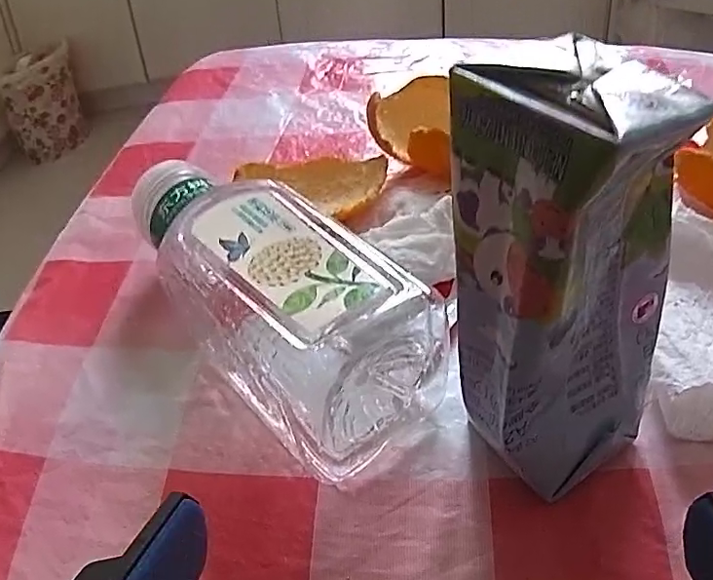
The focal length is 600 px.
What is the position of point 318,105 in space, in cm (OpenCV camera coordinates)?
(-2.8, -12.2, 38.6)

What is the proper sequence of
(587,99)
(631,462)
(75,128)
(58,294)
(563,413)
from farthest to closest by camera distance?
(75,128), (58,294), (631,462), (563,413), (587,99)

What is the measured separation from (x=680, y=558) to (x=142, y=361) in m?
0.214

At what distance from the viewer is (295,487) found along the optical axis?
0.623ft

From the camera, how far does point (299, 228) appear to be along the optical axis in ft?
0.647

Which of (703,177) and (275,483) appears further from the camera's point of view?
(703,177)

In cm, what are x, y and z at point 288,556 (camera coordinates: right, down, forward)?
(-2.3, 8.1, 17.2)

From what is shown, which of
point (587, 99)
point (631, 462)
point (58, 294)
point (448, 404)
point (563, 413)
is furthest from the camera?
point (58, 294)

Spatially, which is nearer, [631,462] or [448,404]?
[631,462]

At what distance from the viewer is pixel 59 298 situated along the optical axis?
274mm

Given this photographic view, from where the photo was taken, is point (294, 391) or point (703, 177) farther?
point (703, 177)

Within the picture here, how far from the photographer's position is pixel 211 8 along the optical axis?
1275 millimetres

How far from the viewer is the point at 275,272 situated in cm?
18.3

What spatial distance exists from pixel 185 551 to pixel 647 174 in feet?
0.399

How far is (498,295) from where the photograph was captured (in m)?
0.134

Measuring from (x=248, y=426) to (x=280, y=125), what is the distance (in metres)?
0.223

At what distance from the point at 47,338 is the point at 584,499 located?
238mm

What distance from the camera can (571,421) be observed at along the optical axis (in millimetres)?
161

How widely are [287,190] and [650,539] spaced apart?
0.173 m

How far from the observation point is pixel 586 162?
0.099m

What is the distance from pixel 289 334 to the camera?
166 mm

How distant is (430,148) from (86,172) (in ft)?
3.977

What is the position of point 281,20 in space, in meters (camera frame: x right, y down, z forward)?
(-0.187, -0.621, 1.289)
